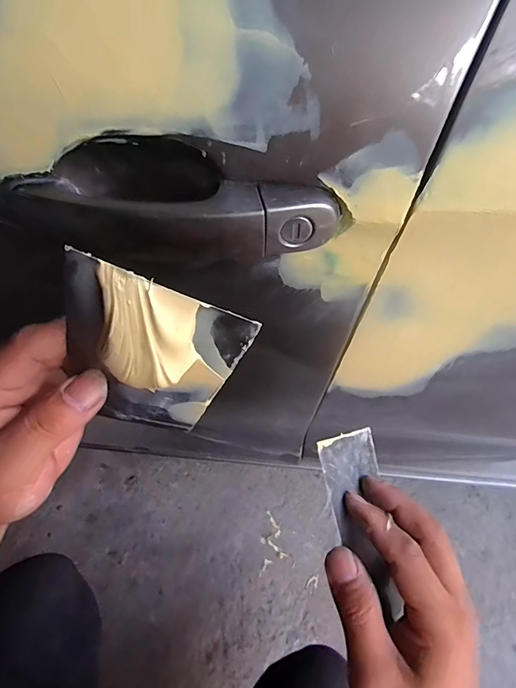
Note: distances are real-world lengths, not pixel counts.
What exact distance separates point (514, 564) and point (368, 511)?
90.5 cm

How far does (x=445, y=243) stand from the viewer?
0.257m

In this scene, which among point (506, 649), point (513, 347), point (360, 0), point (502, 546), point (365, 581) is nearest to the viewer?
point (360, 0)

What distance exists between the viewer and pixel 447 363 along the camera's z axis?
1.205 ft

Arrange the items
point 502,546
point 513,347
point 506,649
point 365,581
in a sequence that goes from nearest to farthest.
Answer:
point 365,581 < point 513,347 < point 506,649 < point 502,546

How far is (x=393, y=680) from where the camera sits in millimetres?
201

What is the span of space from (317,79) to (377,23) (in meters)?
0.033

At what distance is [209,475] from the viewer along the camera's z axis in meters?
0.958

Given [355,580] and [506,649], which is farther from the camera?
[506,649]

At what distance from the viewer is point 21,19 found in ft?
0.652

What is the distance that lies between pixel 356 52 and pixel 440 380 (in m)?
0.295

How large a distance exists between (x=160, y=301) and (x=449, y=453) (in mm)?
606

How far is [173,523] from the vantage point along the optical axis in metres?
0.888

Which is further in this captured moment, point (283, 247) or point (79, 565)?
point (79, 565)

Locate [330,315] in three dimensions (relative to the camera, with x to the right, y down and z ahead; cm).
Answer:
(5.5, -2.2, 31.4)

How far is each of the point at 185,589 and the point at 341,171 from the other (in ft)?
2.821

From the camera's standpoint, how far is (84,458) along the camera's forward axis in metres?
0.916

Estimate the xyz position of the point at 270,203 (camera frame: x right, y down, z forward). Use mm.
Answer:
(7, -77, 225)

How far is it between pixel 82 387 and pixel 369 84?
0.659 feet

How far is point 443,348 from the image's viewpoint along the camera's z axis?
0.349m

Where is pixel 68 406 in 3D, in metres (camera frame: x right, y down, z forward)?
(-0.088, 0.029, 0.190)

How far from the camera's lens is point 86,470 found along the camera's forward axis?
3.007 ft

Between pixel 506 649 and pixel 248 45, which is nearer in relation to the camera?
pixel 248 45
